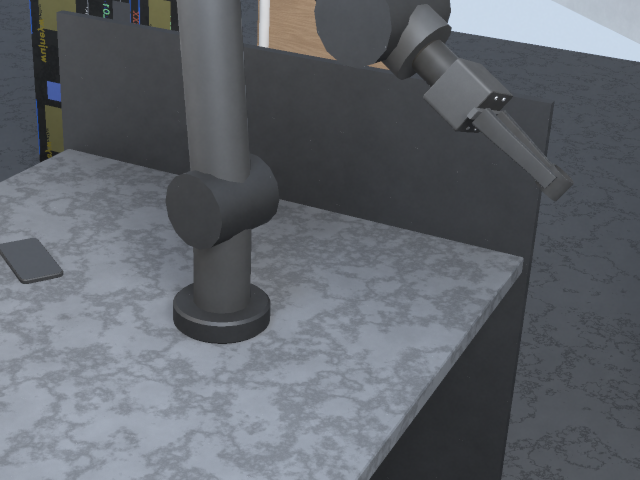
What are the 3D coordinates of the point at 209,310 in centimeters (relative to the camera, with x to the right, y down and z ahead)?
(-15.8, 10.1, 161.6)

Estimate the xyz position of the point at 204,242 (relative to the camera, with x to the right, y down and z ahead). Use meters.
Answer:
(-0.158, 0.003, 1.546)

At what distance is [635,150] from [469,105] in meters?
3.281

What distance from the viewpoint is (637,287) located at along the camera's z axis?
328.4 centimetres

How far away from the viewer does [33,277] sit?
1.743 m

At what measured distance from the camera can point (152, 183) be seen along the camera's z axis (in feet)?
6.951

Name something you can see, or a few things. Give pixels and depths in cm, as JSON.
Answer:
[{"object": "phone", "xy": [30, 261], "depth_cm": 179.1}]

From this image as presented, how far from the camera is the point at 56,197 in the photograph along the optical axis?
6.695 feet

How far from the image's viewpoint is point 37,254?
1815 millimetres

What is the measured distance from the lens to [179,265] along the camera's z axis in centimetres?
182.1

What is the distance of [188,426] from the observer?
1.422 m

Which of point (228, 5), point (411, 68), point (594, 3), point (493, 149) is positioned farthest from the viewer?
point (594, 3)

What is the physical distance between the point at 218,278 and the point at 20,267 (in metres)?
0.374

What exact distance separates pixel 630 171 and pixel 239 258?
283.1 centimetres

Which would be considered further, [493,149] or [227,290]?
[493,149]

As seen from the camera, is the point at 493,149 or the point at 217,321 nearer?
the point at 217,321

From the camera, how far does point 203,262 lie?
1589 mm

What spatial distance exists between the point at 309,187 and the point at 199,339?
1.703 ft
